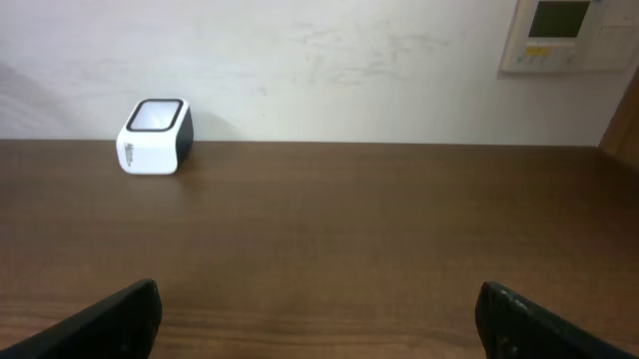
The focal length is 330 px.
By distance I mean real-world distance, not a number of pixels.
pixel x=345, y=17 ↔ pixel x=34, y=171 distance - 55.9 centimetres
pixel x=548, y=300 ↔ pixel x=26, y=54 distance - 82.9 centimetres
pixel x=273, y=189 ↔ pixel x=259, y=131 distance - 19.3 centimetres
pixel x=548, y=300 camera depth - 30.7 centimetres
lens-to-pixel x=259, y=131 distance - 62.6 centimetres
